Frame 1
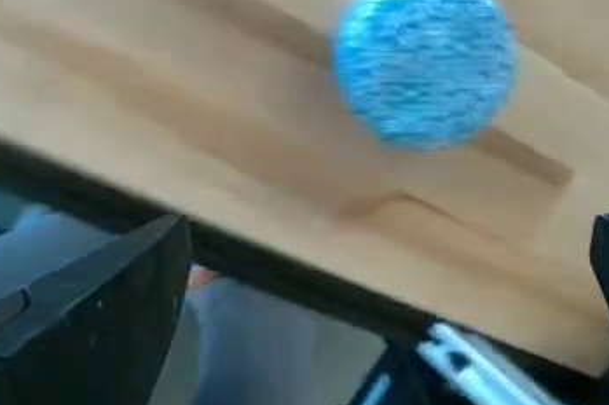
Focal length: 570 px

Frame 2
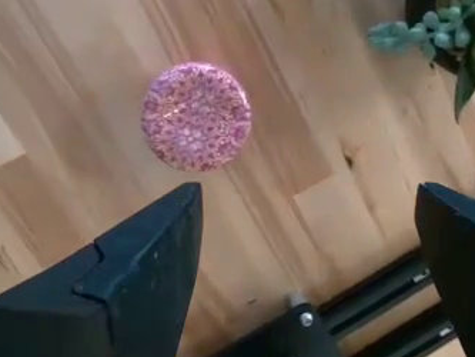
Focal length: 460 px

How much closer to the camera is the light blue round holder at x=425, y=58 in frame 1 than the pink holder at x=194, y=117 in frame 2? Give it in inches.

2.8 in.

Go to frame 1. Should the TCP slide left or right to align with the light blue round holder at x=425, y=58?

Right.

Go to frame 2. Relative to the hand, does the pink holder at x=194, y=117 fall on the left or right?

Left.

